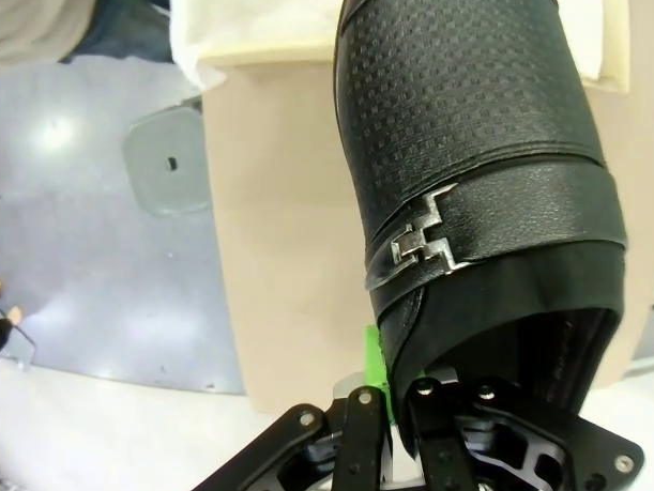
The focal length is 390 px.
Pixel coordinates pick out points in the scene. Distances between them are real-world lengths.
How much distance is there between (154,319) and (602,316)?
67.92 inches

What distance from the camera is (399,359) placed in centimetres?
11.3

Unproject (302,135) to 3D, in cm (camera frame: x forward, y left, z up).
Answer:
(37.7, 2.5, 11.0)

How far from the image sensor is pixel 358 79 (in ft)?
0.413

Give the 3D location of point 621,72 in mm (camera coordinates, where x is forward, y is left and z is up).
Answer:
(290, -305, 181)

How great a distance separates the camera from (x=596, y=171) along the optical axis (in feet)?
0.304

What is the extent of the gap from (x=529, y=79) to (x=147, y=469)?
276.4cm

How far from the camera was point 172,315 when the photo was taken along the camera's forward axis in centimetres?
155.9

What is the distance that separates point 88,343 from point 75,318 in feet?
0.510

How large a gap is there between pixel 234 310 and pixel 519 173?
0.413 m

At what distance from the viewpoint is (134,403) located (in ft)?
5.927

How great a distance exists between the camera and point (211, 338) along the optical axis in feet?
5.218

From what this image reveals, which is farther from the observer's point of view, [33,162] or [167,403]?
[167,403]

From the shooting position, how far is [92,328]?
1.635 meters

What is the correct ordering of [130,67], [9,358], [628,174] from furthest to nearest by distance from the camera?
1. [9,358]
2. [130,67]
3. [628,174]

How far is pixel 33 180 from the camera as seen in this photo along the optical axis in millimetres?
1354

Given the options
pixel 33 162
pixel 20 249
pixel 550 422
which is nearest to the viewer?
pixel 550 422

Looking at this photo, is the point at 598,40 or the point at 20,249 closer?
the point at 598,40

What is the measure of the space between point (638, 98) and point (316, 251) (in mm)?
432

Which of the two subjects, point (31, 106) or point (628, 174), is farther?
point (31, 106)

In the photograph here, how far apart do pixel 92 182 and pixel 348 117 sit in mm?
1550

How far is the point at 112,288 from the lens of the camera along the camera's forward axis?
153.2cm

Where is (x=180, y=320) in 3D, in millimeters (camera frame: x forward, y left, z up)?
(1566, 629, -320)
